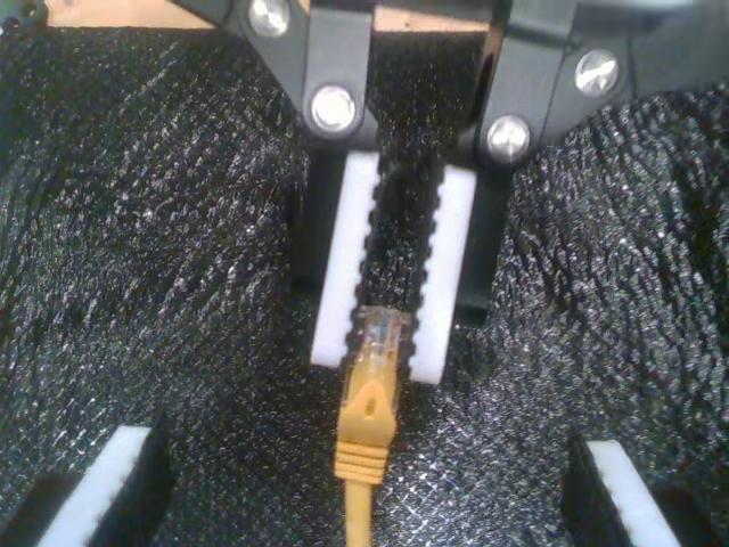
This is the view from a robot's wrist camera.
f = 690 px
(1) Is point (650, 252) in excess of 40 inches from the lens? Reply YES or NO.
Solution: NO
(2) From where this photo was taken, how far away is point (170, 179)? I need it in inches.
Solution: 17.2 inches or so.
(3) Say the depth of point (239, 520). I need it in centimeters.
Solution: Looks like 41.3 centimeters.
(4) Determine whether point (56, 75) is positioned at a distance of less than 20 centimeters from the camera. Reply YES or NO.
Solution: NO
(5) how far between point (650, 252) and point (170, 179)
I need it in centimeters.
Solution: Estimated: 30.2 centimeters.
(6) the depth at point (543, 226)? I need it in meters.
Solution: Roughly 0.431 meters.
